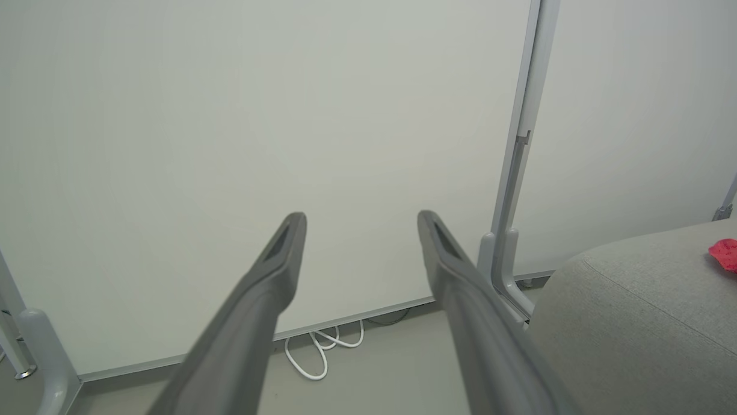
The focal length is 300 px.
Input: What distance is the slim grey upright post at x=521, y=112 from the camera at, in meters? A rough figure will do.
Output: 0.67
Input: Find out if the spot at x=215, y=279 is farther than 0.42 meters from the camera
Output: yes
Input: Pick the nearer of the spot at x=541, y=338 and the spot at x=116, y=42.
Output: spot at x=116, y=42
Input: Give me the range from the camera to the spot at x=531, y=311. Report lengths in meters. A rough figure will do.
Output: 0.77
